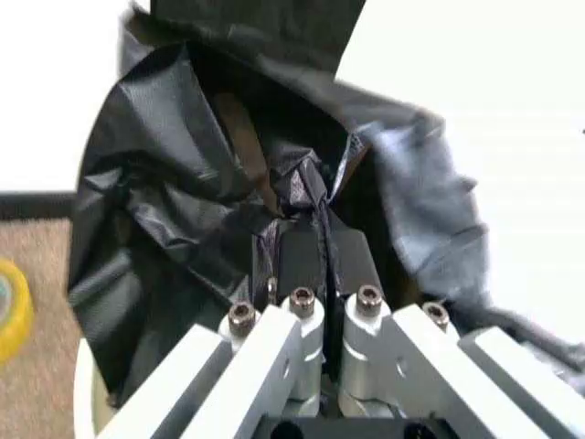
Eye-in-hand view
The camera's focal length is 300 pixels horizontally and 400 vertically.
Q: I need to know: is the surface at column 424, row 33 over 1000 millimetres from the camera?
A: Nope.
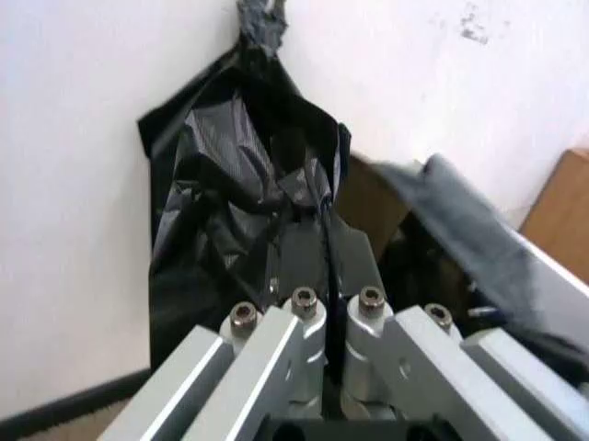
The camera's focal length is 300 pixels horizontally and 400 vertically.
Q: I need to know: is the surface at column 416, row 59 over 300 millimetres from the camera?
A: Yep.
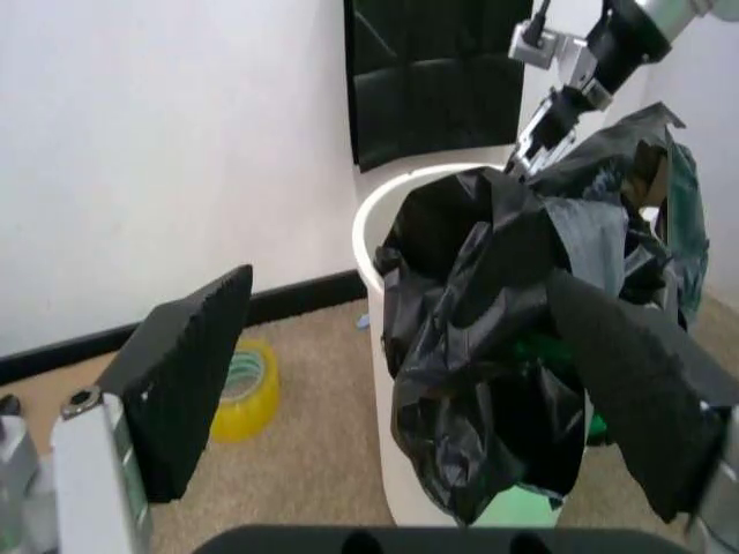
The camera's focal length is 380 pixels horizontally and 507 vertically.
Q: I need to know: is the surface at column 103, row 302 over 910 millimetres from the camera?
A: Nope.
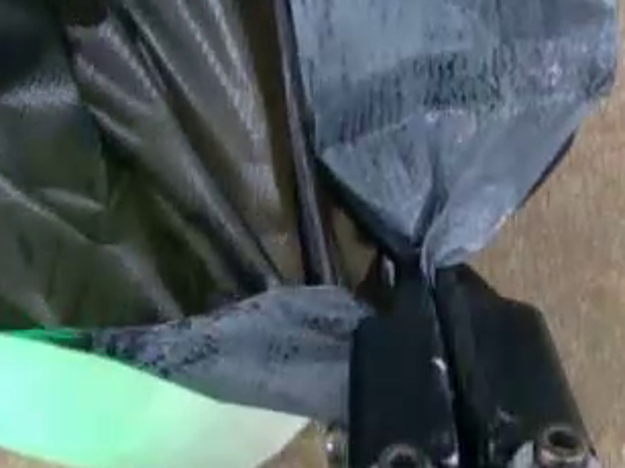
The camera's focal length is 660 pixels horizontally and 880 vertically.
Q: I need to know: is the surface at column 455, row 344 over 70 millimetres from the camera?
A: Yep.
